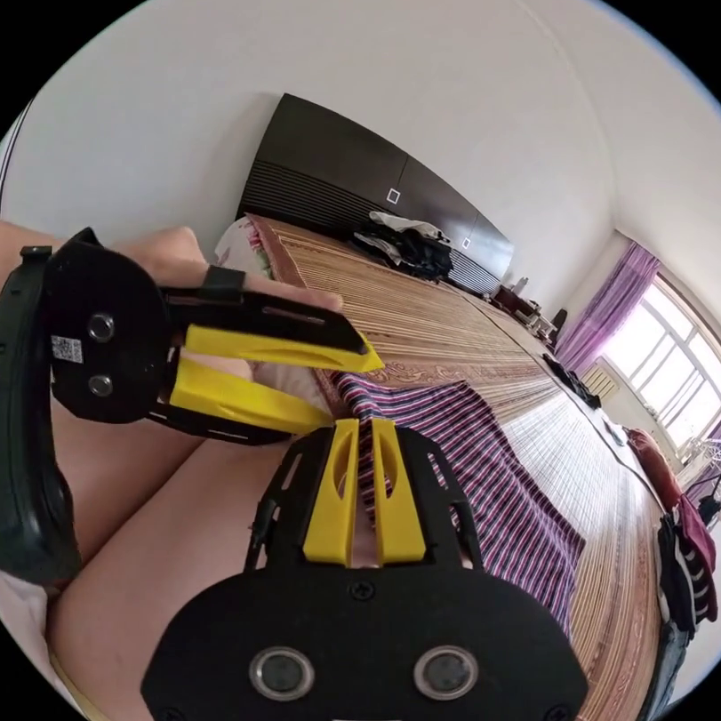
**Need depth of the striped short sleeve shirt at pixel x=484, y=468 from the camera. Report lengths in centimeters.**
36.5 cm.

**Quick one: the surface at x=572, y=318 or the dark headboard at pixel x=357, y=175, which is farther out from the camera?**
The surface at x=572, y=318.

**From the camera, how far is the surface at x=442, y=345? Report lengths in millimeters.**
805 mm.

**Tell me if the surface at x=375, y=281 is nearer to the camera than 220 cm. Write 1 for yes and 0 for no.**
1

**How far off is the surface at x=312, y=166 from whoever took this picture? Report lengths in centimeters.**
138.1 cm.

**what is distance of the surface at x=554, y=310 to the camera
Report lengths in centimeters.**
489.3 cm.

